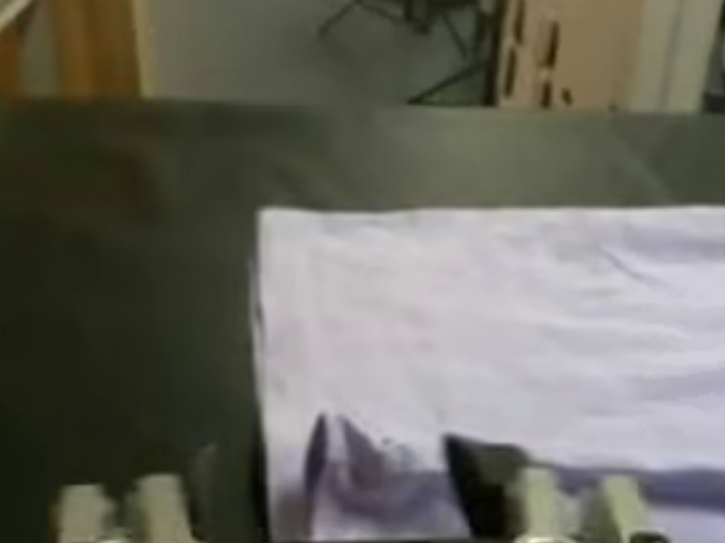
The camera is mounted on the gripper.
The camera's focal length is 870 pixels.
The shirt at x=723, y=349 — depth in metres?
approximately 0.35 meters

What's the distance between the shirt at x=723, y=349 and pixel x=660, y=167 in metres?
approximately 0.16 meters

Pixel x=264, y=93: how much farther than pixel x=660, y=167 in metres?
approximately 2.30 meters

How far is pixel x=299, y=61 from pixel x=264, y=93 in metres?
approximately 0.33 meters

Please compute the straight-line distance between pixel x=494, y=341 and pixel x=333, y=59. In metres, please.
approximately 2.85 meters

